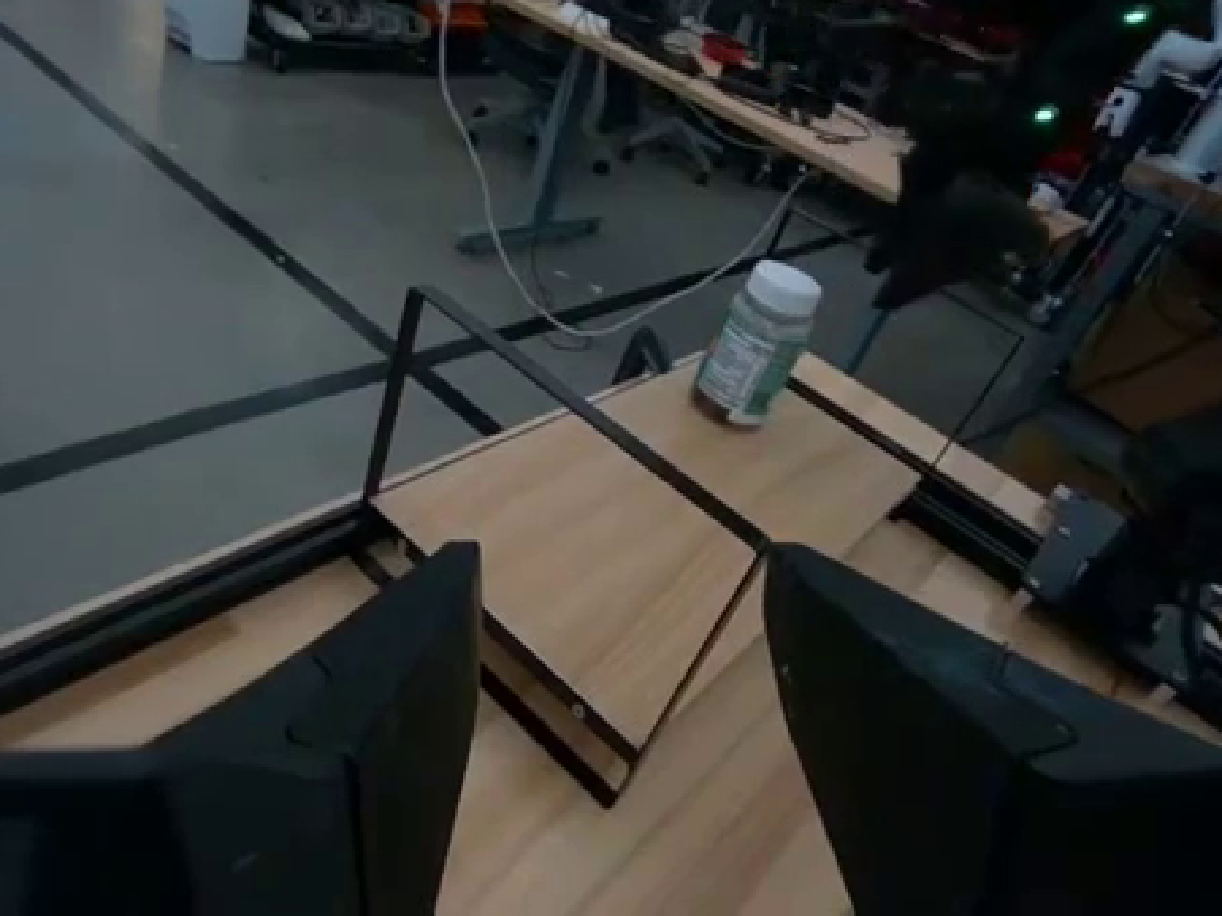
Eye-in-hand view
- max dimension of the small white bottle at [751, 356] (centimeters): 11.9
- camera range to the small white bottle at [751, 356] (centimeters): 63.2
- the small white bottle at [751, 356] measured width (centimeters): 5.6
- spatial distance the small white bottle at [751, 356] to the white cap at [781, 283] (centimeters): 5.5
